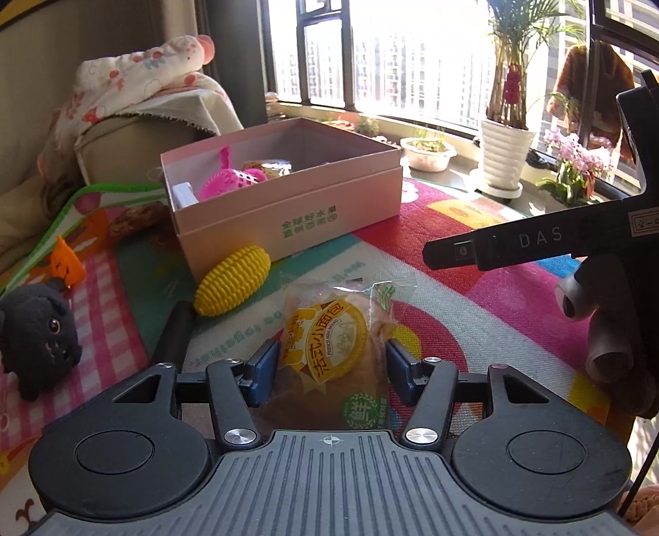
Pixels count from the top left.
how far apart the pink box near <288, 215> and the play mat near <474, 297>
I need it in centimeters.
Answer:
The actual distance between the pink box near <288, 215> and the play mat near <474, 297> is close to 14.8 centimeters.
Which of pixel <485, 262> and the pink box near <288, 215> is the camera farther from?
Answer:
Of pixel <485, 262> and the pink box near <288, 215>, the more remote from the camera is the pink box near <288, 215>.
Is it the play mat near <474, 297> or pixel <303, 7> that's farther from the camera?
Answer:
From the camera's viewpoint, the farther of the play mat near <474, 297> and pixel <303, 7> is pixel <303, 7>.
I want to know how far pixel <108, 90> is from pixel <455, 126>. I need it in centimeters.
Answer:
The distance from pixel <108, 90> to pixel <455, 126> is 211.9 centimeters.
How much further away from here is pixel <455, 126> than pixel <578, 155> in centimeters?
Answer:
In this image, pixel <455, 126> is behind pixel <578, 155> by roughly 90.9 centimeters.
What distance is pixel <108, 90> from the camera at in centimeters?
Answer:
From the lens, pixel <108, 90> is about 34.7 centimeters away.
